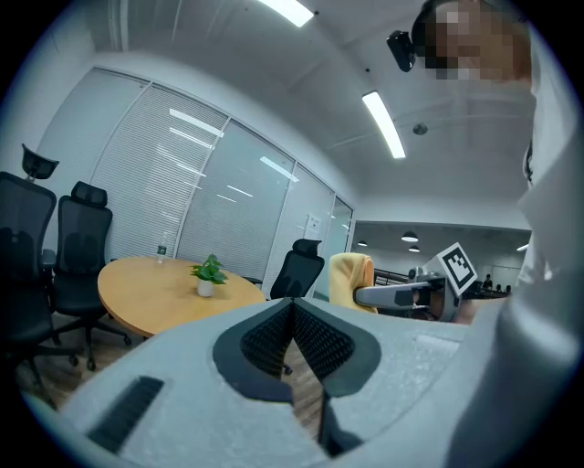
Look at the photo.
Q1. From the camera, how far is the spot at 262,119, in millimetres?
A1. It's about 1573 mm away.

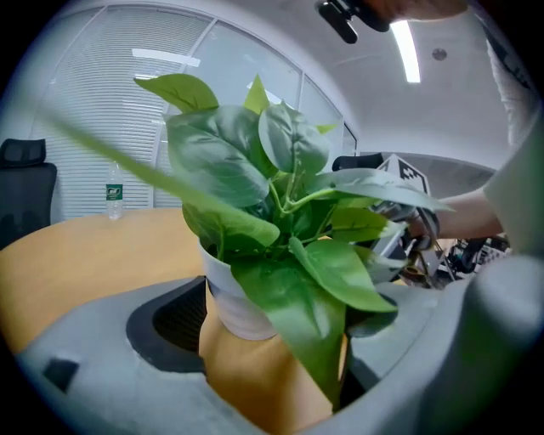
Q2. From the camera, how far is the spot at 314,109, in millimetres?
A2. It's about 1274 mm away.

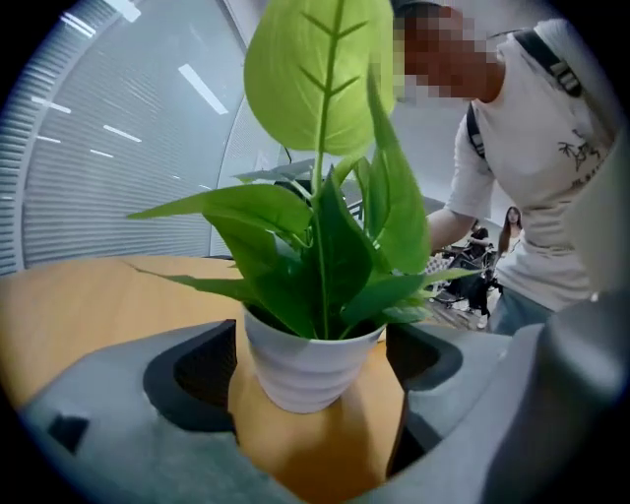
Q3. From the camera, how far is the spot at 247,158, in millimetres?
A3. It's about 1259 mm away.

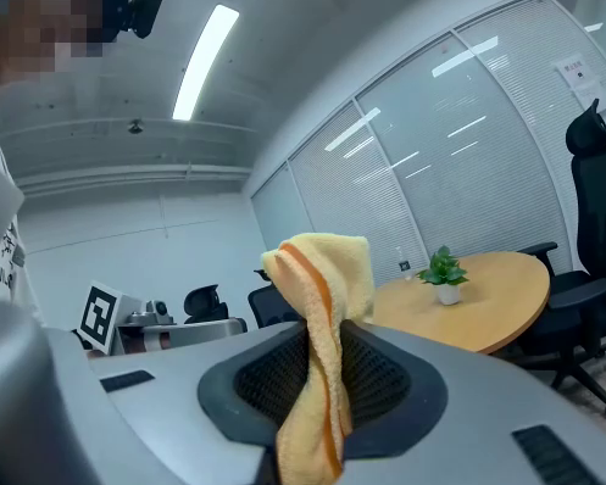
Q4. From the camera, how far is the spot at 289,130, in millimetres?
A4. It's about 2110 mm away.

